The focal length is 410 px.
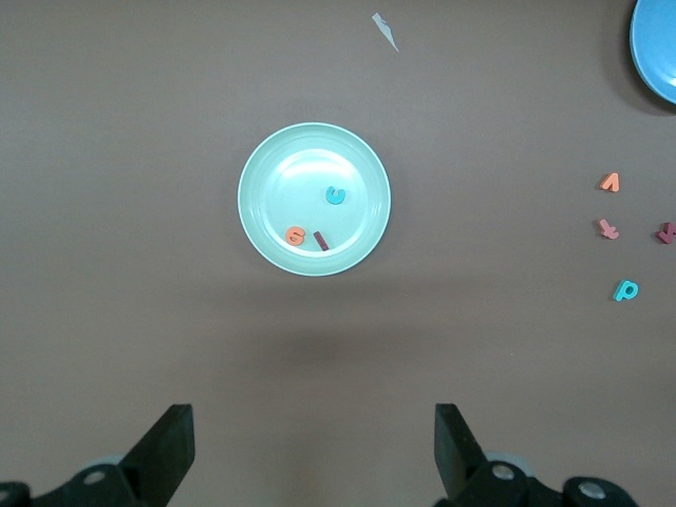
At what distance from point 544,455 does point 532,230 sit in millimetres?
341

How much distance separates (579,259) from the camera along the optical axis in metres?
0.57

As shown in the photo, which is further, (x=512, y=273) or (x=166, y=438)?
(x=512, y=273)

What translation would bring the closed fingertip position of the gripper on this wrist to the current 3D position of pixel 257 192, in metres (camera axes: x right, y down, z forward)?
(-0.100, -0.148, 0.373)

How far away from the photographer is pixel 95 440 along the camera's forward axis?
1.978 feet

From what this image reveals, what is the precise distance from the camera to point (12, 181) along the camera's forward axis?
547 mm

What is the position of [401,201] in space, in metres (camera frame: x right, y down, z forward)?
(0.082, -0.077, 0.554)

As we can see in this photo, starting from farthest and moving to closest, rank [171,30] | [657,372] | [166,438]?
1. [657,372]
2. [171,30]
3. [166,438]

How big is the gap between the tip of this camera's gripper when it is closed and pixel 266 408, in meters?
0.47

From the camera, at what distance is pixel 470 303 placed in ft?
1.89

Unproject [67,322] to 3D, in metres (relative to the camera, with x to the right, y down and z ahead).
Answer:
(-0.390, 0.092, 0.576)

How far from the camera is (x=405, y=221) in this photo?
0.56 metres

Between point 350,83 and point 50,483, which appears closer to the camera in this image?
point 350,83

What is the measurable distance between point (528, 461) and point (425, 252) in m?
0.36

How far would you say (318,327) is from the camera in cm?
57.9

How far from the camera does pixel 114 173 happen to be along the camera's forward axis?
546 mm

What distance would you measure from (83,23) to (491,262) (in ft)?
2.03

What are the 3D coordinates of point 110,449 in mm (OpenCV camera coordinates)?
(-345, 286, 605)

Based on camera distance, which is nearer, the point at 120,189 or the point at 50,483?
the point at 120,189

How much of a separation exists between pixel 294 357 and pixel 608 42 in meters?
0.59

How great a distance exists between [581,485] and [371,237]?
451 millimetres

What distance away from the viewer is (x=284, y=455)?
60.7 cm

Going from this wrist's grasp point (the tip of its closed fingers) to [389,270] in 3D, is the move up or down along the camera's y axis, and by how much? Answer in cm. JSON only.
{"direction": "up", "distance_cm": 4.4}

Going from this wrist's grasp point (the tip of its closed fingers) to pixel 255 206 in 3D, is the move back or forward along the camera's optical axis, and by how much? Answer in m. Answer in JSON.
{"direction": "forward", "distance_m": 0.374}

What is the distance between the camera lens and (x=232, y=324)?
1.895ft

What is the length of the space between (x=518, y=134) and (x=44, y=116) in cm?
62.7

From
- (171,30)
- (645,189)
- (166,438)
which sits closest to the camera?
(166,438)
